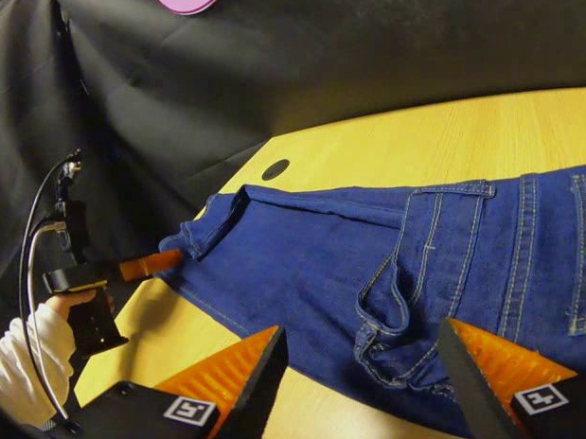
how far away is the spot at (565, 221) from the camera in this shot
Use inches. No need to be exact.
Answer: 5 inches.
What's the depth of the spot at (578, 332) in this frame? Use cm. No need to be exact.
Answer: 8 centimeters.
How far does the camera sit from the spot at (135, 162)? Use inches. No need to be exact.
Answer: 33 inches.
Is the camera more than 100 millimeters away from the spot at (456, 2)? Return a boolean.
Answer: True
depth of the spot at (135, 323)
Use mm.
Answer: 410 millimeters.
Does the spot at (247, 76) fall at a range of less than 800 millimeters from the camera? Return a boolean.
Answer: True
